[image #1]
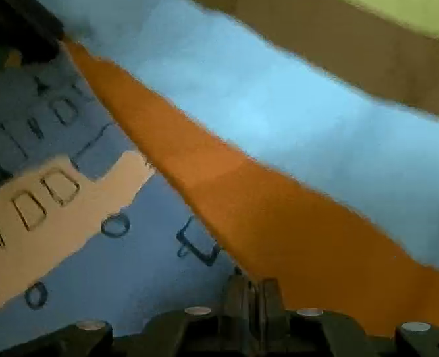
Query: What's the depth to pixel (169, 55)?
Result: ~0.242 meters
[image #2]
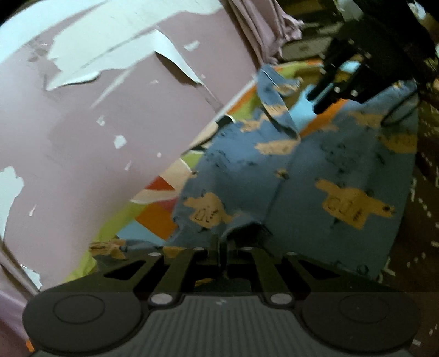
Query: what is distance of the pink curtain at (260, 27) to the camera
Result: ~0.555 meters
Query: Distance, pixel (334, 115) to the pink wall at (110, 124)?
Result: ~0.416 meters
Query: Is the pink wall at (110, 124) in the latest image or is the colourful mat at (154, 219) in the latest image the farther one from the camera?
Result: The pink wall
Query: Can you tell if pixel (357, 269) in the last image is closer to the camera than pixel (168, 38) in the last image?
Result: Yep
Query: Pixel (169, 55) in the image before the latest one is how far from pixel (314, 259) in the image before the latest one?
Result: ~0.127 meters
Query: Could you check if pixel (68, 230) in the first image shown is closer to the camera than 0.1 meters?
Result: Nope
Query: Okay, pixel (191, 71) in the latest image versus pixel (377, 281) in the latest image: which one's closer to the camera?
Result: Pixel (377, 281) in the latest image
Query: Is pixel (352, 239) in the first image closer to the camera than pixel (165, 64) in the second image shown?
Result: Yep
